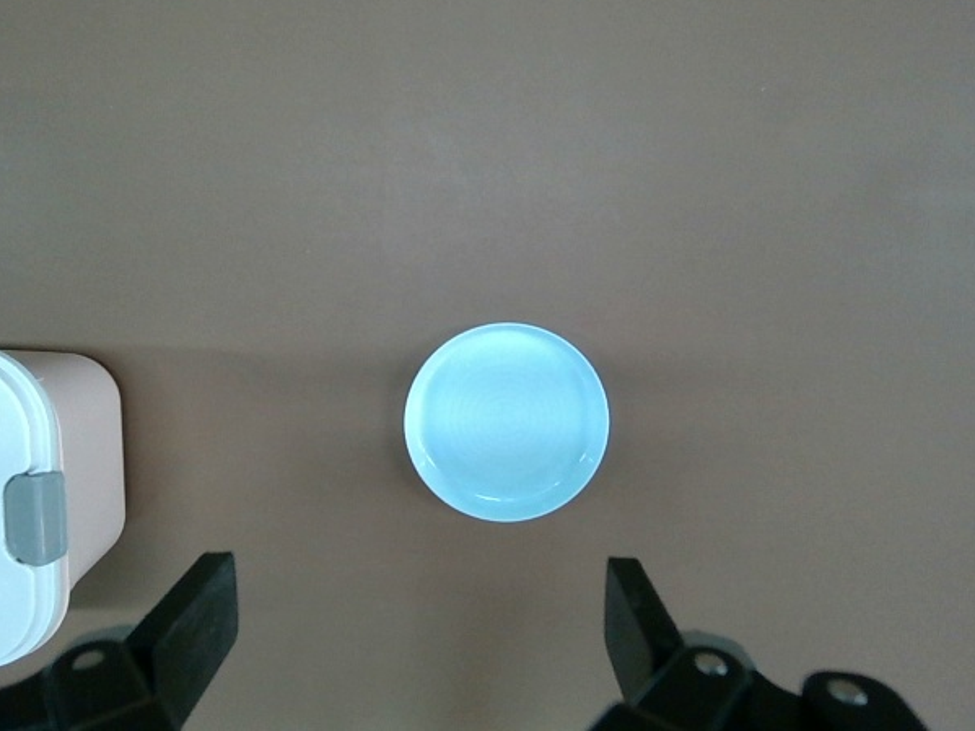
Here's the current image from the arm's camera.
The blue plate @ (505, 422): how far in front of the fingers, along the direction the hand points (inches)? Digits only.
16.4
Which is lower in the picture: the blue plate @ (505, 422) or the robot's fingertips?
the robot's fingertips
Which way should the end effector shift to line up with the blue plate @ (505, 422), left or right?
right
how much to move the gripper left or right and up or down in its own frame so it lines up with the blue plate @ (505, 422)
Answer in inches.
right 1.9; down 2.5
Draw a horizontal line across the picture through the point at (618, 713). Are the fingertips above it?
yes
